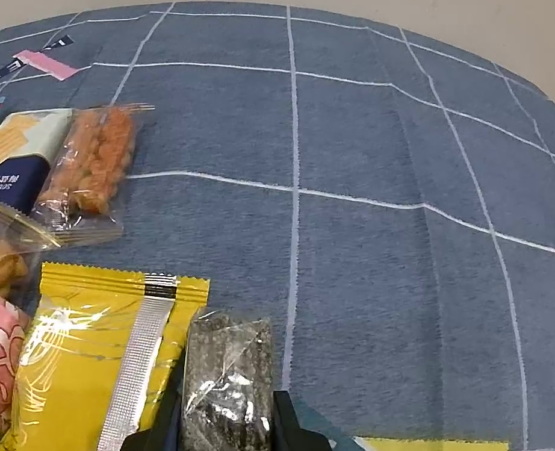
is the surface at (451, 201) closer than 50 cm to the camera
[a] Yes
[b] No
[a]
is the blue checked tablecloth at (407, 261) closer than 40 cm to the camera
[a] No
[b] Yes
[b]
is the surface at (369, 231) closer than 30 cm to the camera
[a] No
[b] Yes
[b]
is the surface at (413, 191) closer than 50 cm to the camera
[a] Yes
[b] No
[a]
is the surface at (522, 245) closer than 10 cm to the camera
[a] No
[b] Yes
[a]
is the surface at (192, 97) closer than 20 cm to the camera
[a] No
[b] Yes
[a]
